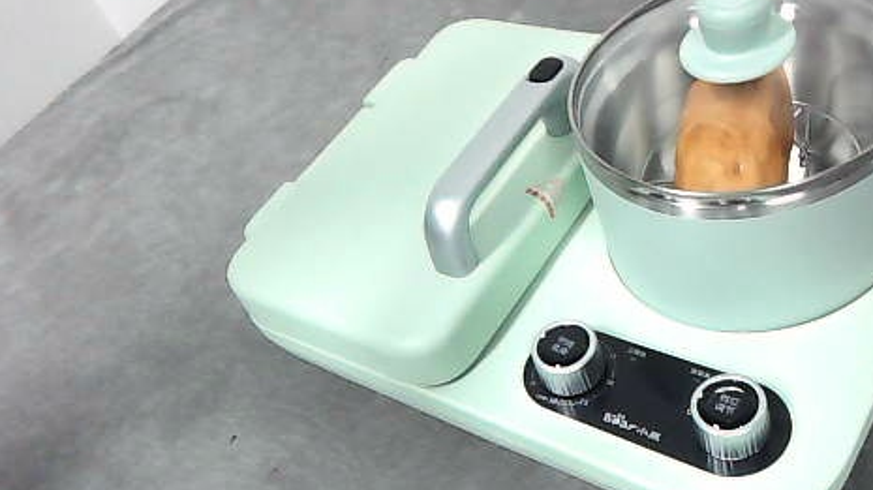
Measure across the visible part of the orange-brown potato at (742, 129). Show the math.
Actual size ≈ 5.1 cm
Edge pixels: (680, 129), (793, 129)
Size in pixels = 793 - 680 = 113 px
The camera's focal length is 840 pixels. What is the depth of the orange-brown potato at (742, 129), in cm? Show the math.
Distance = focal length · actual size / size in pixels = 840 · 5.1 / 113 = 37.9 cm
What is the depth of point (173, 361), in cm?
58.4
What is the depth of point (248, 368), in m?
0.56
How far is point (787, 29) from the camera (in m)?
0.36
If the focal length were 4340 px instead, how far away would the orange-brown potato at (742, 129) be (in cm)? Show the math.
Distance = focal length · actual size / size in pixels = 4340 · 5.1 / 113 = 195.9 cm
